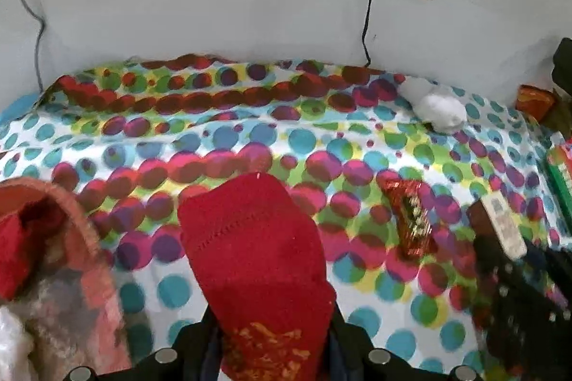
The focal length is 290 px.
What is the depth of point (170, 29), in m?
0.251
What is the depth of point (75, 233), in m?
0.215
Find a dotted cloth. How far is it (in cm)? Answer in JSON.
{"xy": [132, 136], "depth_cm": 25.9}
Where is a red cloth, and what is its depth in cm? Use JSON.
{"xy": [267, 337], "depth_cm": 8.9}
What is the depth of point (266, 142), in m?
0.247
